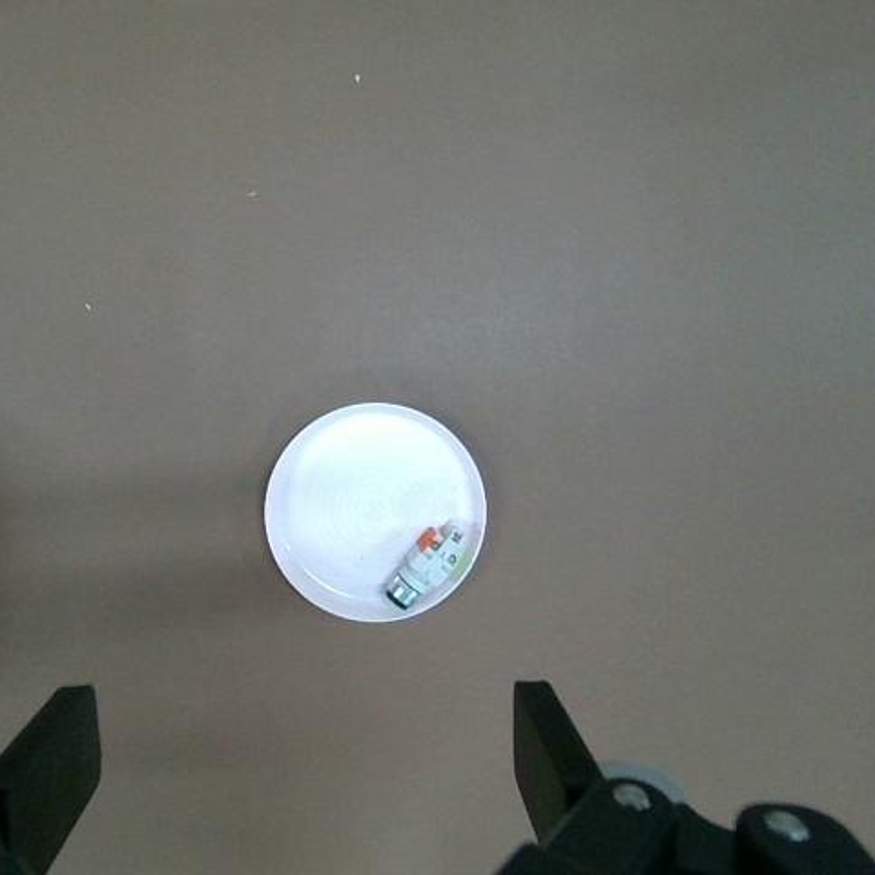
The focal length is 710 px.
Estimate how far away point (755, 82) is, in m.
0.58
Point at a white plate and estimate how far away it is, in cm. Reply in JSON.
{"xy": [374, 474], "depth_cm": 59.9}
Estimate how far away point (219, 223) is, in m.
0.59
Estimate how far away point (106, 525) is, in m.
0.61
